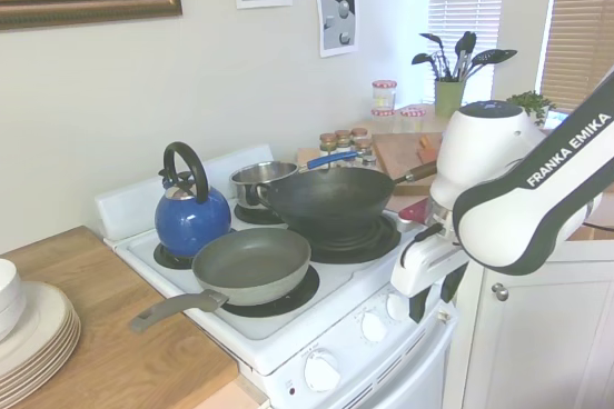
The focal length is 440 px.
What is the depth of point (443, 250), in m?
0.583
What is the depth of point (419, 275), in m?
0.579
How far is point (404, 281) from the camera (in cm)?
58.4
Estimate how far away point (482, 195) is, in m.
0.429
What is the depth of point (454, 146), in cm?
52.0
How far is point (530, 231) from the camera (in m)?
0.400
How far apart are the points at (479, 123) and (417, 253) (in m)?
0.180
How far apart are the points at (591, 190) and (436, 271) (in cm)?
27.2
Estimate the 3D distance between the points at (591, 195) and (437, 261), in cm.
25.5
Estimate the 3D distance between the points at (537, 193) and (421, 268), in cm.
21.3
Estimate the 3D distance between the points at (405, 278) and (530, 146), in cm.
22.3
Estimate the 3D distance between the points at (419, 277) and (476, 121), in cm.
21.7
